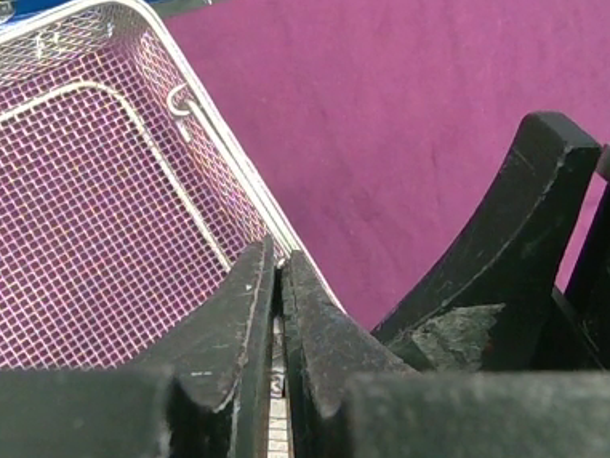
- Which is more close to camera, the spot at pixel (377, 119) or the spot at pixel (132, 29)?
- the spot at pixel (132, 29)
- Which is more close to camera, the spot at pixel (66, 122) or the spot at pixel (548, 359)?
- the spot at pixel (548, 359)
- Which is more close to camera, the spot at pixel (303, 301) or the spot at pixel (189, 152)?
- the spot at pixel (303, 301)
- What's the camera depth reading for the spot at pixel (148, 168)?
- approx. 385 mm
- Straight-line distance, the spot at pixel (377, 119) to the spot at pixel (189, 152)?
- approx. 147 mm
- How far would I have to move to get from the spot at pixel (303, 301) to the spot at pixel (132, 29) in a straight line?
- approx. 291 mm
